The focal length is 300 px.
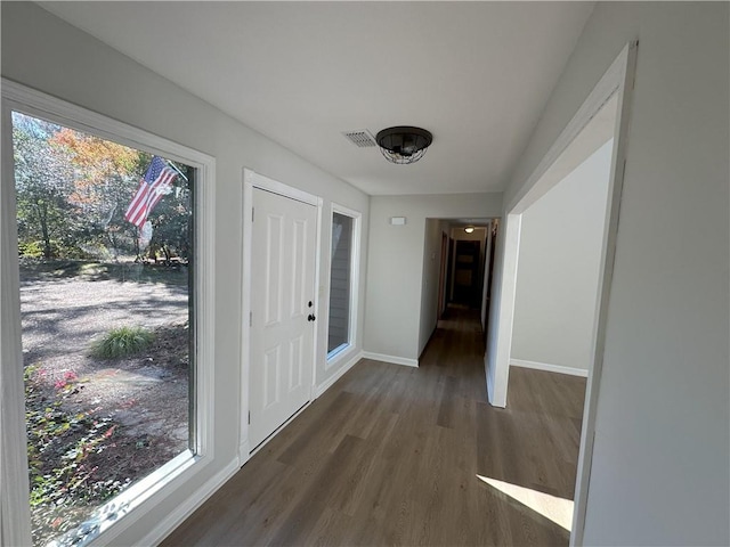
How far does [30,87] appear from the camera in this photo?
40.8 inches

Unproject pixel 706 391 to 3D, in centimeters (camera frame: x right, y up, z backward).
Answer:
(51, -18, -45)

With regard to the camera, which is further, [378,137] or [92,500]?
[378,137]

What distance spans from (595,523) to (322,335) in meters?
2.70

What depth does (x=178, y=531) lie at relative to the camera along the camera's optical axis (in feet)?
5.41

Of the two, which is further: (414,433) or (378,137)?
(414,433)

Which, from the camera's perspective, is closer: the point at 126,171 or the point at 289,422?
the point at 126,171

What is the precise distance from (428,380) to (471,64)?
3.32m

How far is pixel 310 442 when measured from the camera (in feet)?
7.98

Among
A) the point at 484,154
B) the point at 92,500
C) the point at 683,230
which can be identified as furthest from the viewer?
the point at 484,154

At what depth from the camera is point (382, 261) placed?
4.26 meters

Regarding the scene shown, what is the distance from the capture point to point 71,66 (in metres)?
1.14

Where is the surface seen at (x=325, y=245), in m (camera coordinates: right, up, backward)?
(-0.42, 0.30, -3.17)

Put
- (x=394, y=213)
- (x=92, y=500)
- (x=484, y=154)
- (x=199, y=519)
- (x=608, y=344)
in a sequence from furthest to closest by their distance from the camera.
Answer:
(x=394, y=213), (x=484, y=154), (x=199, y=519), (x=92, y=500), (x=608, y=344)

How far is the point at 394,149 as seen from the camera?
1.99 m

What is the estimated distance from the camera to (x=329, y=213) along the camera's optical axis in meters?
3.17

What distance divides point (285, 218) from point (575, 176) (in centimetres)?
403

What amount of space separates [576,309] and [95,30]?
5192 mm

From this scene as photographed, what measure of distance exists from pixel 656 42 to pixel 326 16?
3.09 feet

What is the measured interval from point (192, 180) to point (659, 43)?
1932mm

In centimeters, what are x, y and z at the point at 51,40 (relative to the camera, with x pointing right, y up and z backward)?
(-113, 84, -108)

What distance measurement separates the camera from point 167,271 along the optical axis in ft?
5.40

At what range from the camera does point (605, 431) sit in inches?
30.5
